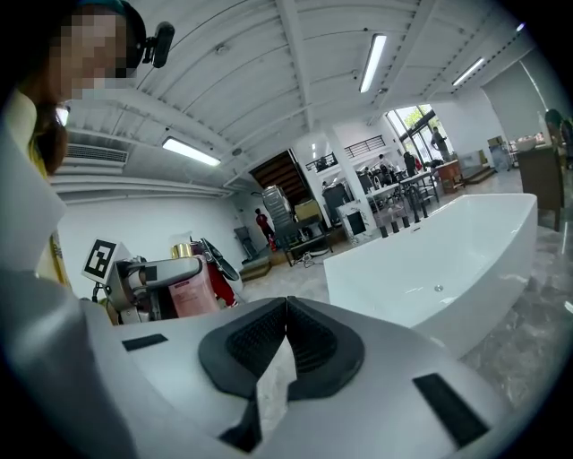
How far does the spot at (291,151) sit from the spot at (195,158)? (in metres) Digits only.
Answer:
2.58
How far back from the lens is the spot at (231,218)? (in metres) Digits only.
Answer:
4.19
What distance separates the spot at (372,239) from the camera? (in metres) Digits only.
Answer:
2.32
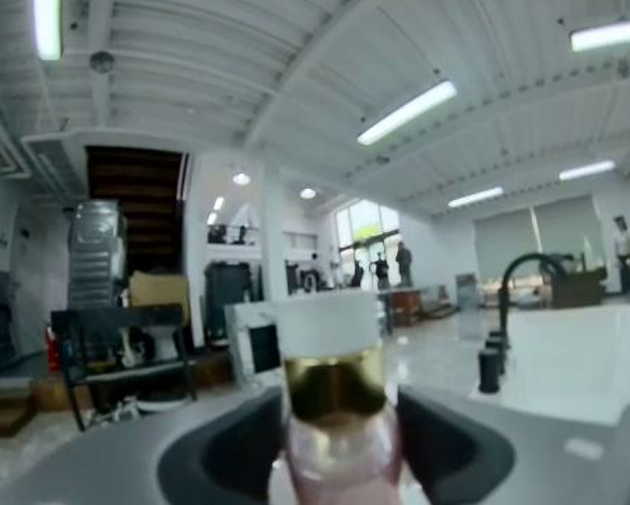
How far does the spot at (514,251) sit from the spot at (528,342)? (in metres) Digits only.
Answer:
5.77
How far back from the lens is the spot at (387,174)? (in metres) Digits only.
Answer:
3.69
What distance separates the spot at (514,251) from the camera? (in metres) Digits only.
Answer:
4.12
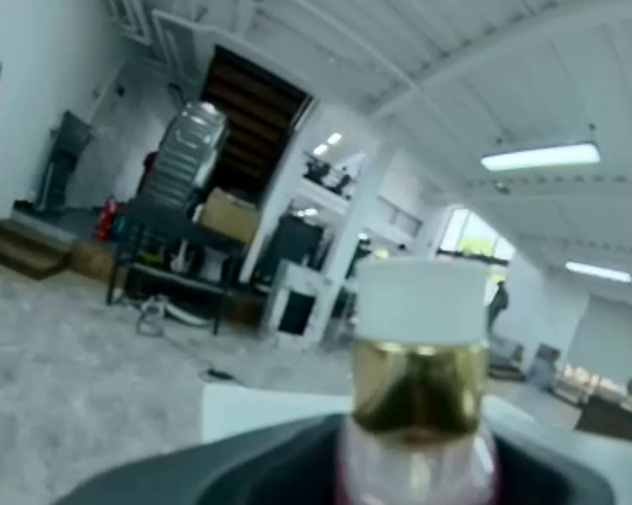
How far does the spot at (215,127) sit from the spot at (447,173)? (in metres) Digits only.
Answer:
2.98
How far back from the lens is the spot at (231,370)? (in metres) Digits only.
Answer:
1.79
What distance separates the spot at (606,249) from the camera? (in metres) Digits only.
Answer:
2.48
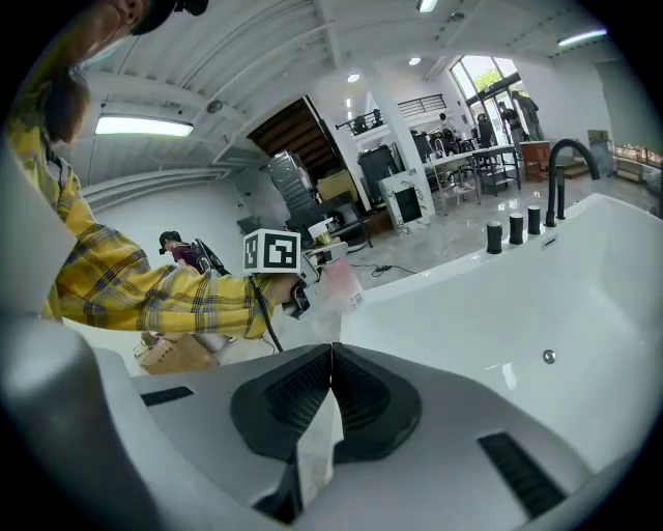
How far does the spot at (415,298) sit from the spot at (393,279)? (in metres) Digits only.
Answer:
1.07
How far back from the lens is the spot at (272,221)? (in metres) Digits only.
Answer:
4.00
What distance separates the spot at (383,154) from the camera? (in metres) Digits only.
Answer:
2.15
